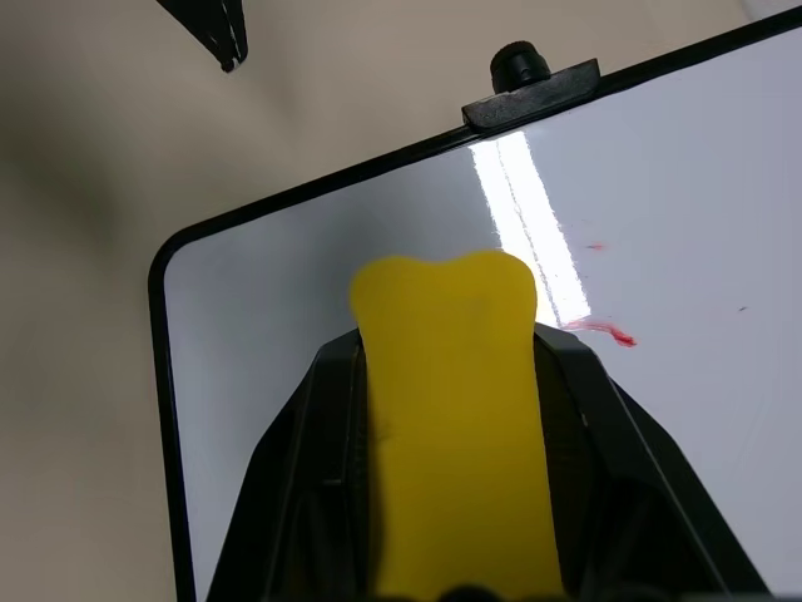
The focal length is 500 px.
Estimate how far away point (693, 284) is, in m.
0.108
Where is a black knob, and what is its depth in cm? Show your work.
Location: (516, 59)
Endpoints: (491, 73), (542, 56)
Size in pixels = √((542 − 491)² + (73 − 56)²) = 54 px
True size ≈ 1.3 cm
Distance from the camera = focal length × true size ÷ size in pixels = 500 × 1.3 ÷ 54 = 12.0 cm
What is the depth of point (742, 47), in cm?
11.4
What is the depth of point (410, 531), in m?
0.076
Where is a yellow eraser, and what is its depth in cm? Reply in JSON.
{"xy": [450, 401], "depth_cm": 8.4}
